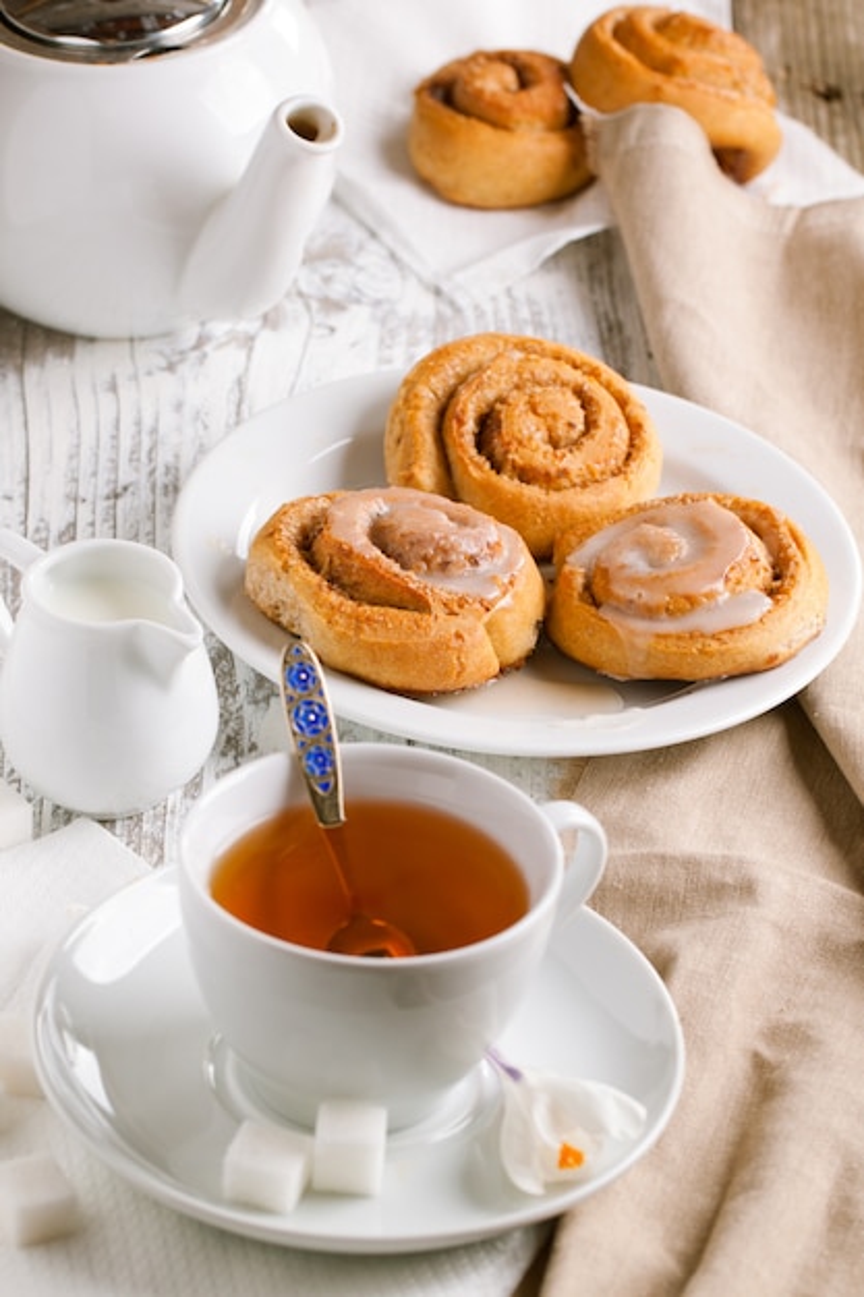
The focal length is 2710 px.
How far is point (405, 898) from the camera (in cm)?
64.5
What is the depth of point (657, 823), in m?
0.786
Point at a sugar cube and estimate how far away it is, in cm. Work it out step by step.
Location: (349, 1146)
Edge pixels: (347, 1192), (353, 1101)
Apparent size = √((353 - 347)² + (1192 - 1101)²) = 91 px
Real size ≈ 2.1 cm
Depth = focal length · real size / apparent size = 2710 · 2.1 / 91 = 62.5 cm
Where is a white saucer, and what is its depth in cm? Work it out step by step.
Location: (204, 1092)
Edge pixels: (36, 1055), (676, 1099)
Apparent size = √((676 - 36)² + (1099 - 1055)²) = 642 px
Real size ≈ 15.3 cm
Depth = focal length · real size / apparent size = 2710 · 15.3 / 642 = 64.6 cm
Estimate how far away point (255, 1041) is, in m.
0.619
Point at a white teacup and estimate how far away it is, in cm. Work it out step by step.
Location: (359, 997)
Edge pixels: (222, 1034), (591, 815)
Apparent size = √((591 - 222)² + (1034 - 815)²) = 429 px
Real size ≈ 9.8 cm
Depth = focal length · real size / apparent size = 2710 · 9.8 / 429 = 61.9 cm
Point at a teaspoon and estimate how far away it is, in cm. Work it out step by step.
Location: (330, 798)
Edge pixels: (293, 641), (371, 956)
Apparent size = √((371 - 293)² + (956 - 641)²) = 325 px
Real size ≈ 7.7 cm
Depth = focal length · real size / apparent size = 2710 · 7.7 / 325 = 64.2 cm
